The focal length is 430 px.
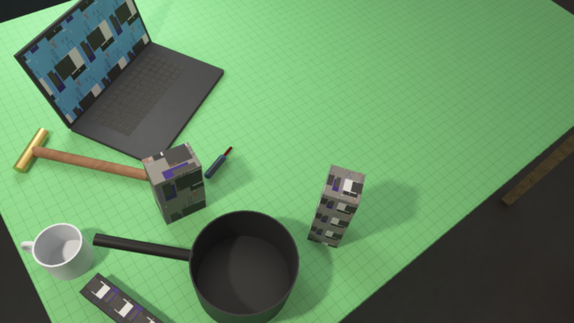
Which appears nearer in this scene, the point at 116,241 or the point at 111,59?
the point at 116,241

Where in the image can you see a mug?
(60, 250)

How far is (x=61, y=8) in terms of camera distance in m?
1.25

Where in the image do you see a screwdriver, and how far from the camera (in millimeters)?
(216, 164), 993 millimeters

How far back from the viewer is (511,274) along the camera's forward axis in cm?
195.3

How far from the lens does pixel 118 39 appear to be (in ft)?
3.56

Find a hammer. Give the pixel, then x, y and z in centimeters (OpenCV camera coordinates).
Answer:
[71, 159], at (-48.4, -0.5, 95.6)

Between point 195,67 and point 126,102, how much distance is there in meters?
0.21

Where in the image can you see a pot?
[232, 265]

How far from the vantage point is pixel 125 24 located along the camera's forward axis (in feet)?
3.59

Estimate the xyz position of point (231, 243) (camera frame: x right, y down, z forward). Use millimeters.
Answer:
(-118, 174, 906)

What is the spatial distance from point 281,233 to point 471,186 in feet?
1.71

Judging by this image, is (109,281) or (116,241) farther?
(109,281)

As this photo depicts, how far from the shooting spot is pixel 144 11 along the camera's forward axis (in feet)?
4.21

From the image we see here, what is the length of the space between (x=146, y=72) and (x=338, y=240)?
673 mm

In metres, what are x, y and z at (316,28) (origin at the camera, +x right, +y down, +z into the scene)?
(0.093, -0.413, 1.321)

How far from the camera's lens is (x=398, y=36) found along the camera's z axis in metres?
1.34

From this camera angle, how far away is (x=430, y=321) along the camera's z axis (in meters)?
1.80

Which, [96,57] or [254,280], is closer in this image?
[254,280]

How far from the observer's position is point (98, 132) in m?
1.02

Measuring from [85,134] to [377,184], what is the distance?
706mm
